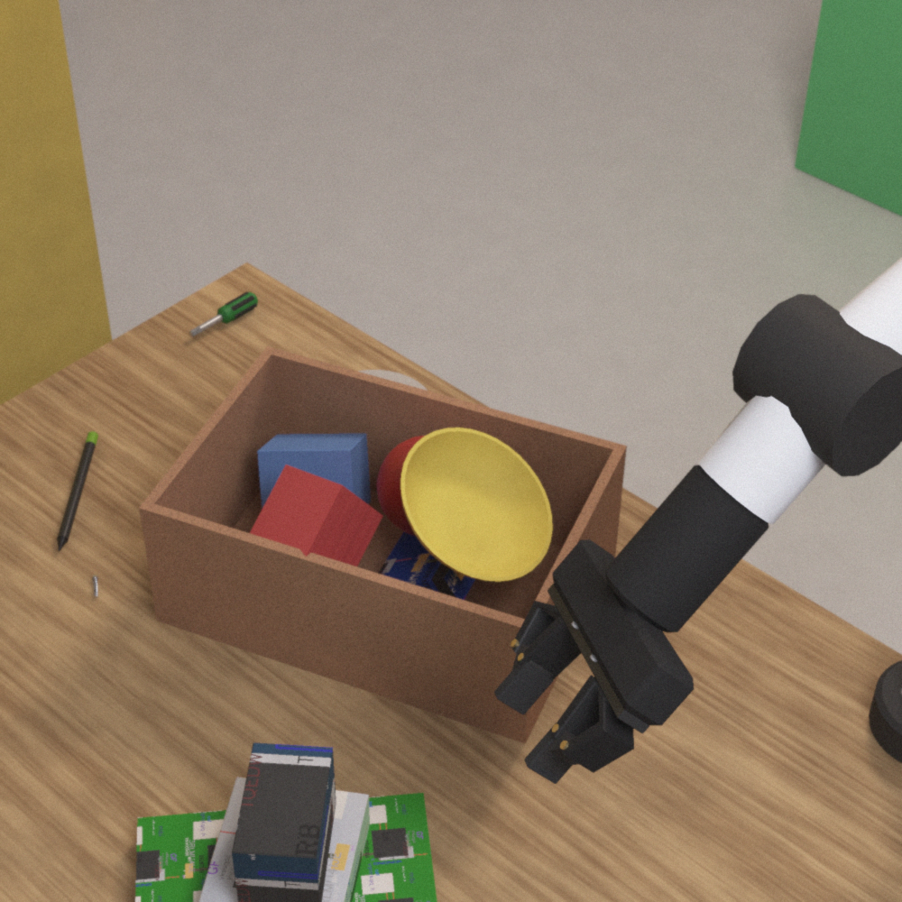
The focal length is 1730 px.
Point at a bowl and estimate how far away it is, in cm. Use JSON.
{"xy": [475, 504], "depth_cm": 126.5}
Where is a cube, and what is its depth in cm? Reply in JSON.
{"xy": [317, 517], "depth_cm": 120.8}
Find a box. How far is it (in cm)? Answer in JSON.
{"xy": [285, 823], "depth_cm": 103.9}
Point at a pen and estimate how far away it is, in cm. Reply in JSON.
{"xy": [77, 490], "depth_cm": 140.6}
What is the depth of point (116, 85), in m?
3.15
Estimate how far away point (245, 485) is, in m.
1.38
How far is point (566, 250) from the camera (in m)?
2.78
